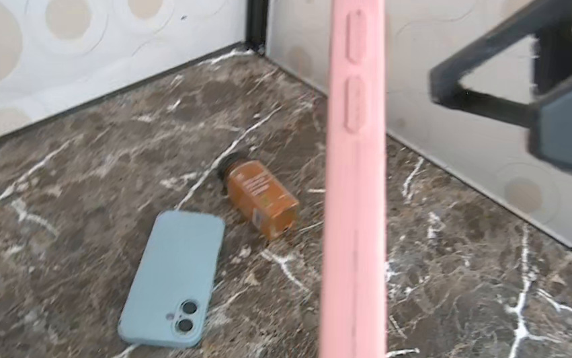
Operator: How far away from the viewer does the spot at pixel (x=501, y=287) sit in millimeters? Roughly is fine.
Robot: 499 mm
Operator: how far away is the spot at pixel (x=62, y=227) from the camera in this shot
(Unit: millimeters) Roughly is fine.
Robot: 508 mm
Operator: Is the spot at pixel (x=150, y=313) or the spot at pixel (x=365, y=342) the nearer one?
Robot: The spot at pixel (x=365, y=342)
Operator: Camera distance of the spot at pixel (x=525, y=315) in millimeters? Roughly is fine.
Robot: 476 mm
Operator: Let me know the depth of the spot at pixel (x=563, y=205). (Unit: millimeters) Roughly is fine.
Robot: 608 mm
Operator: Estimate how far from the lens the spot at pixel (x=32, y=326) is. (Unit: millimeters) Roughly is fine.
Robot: 428 mm
